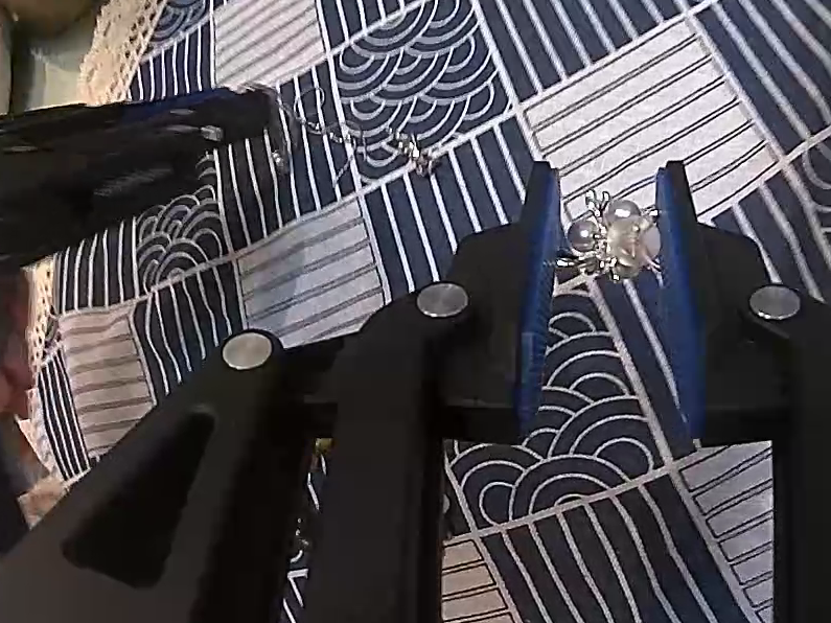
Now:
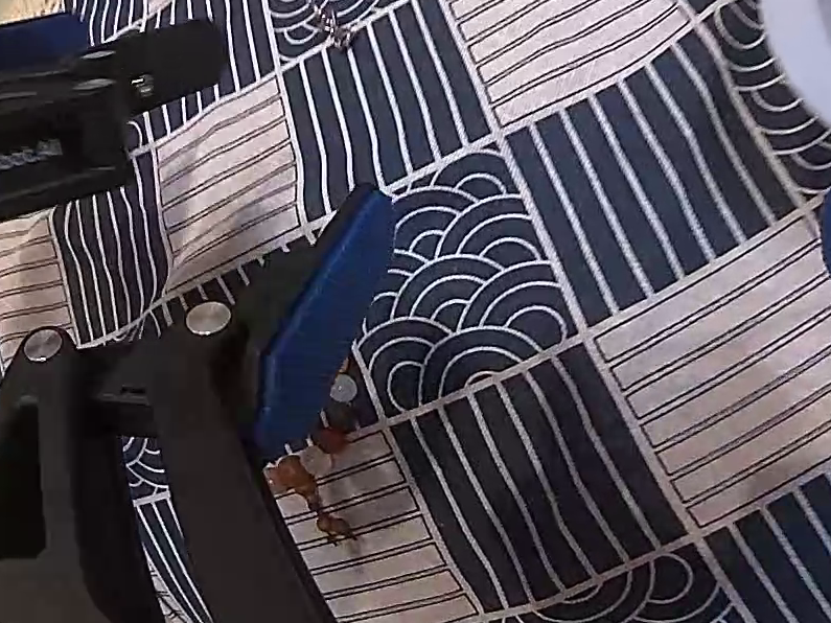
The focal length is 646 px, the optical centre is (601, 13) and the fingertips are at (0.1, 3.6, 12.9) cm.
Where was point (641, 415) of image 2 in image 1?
[719, 534]
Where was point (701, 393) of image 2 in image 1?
[774, 519]
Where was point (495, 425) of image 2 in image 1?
[583, 544]
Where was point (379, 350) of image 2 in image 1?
[472, 470]
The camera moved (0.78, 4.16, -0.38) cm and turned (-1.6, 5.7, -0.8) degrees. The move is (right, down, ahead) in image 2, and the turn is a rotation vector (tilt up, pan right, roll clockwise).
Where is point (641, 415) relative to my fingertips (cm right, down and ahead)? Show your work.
Match in image 1: (719, 534)
Lens distortion: too large to triangulate
Depth by eye ≈ 15.9 cm
Right of the camera ≈ 1.1 cm
Down from the camera ≈ 11.5 cm
From the fingertips = (right, down, depth) − fingertips = (1.1, 11.5, 15.9) − (0.1, 3.6, 12.9) = (1.0, 7.9, 3.0) cm
Would closing now pinch that exact spot? no
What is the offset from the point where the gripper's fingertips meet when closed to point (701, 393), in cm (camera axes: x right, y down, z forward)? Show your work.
Match in image 1: (774, 519)
Lens distortion: too large to triangulate
Depth by eye ≈ 16.0 cm
Right of the camera ≈ 2.9 cm
Down from the camera ≈ 10.9 cm
From the fingertips = (right, down, depth) − fingertips = (2.9, 10.9, 16.0) − (0.1, 3.6, 12.9) = (2.8, 7.3, 3.1) cm
Would closing now pinch that exact spot? no
